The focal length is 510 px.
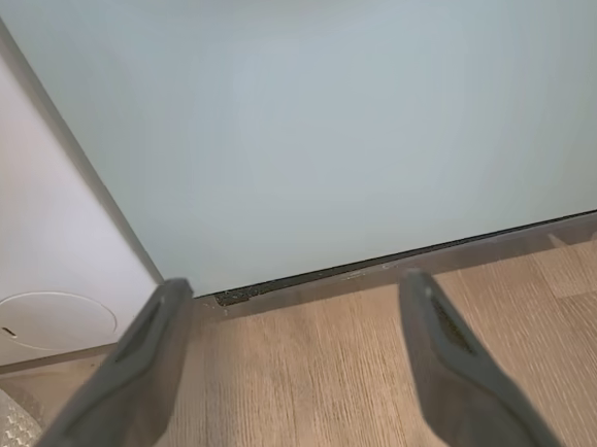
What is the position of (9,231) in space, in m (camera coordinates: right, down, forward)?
(-0.220, 0.006, 0.381)

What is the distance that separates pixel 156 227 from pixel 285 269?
0.434ft

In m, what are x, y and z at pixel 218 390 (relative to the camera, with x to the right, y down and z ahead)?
(-0.081, 0.172, 0.511)

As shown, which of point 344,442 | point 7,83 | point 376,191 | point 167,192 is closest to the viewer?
point 7,83

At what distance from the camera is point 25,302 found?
0.451 metres

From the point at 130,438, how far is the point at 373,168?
338mm

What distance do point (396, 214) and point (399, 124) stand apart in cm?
10.2

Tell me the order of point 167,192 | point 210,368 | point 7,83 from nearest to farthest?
point 7,83, point 167,192, point 210,368

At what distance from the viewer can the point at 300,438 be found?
18.54 inches

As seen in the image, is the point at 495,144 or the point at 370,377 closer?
the point at 495,144

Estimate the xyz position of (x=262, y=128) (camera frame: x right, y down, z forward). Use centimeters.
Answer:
(-2.4, -6.5, 34.5)

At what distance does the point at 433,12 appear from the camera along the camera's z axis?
300mm

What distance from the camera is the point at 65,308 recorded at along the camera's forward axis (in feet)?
1.540

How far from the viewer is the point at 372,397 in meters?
0.487

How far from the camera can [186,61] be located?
0.298m

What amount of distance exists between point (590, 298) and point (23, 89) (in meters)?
0.549

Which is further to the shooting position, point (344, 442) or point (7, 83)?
point (344, 442)

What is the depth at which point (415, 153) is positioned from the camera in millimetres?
388

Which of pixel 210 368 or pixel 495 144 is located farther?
pixel 210 368

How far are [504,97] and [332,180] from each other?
138 mm

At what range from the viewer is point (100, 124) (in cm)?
32.2

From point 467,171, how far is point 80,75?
29.6cm

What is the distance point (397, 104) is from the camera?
1.145 feet
